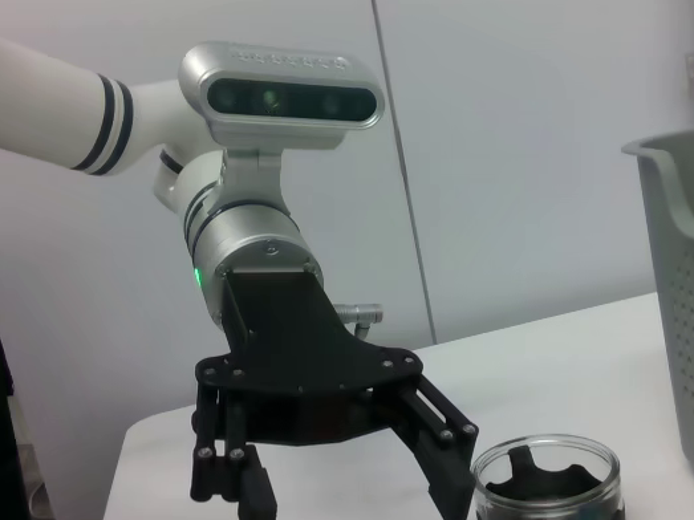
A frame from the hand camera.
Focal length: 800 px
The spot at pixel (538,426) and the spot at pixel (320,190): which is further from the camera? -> the spot at pixel (320,190)
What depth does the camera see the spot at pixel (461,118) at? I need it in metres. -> roughly 0.771m
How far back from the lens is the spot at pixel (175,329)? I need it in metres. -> roughly 0.773m
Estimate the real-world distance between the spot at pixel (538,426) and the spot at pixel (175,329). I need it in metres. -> roughly 0.364m
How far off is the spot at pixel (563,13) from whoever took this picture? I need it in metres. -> roughly 0.755m
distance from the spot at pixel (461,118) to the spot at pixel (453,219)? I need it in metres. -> roughly 0.099m
